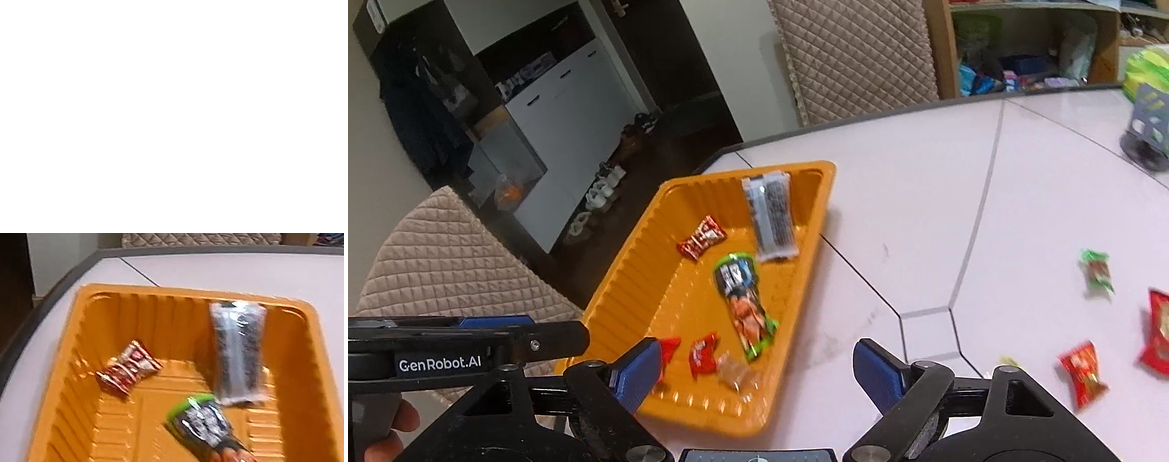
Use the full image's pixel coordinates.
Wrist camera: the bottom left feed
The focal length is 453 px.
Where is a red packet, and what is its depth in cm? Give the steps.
Position in the image: (130, 368)
Edges: (108, 388), (148, 353)
Apparent size = √((148 - 108)² + (388 - 353)²) = 53 px
Actual size ≈ 4.8 cm
Depth = focal length · actual size / apparent size = 453 · 4.8 / 53 = 41.0 cm
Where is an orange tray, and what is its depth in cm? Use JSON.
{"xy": [326, 392], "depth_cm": 33.6}
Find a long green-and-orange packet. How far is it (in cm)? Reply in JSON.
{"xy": [223, 455], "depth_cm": 33.9}
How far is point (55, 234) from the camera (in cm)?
135.1
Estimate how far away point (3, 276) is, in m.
1.68
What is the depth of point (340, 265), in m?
0.59
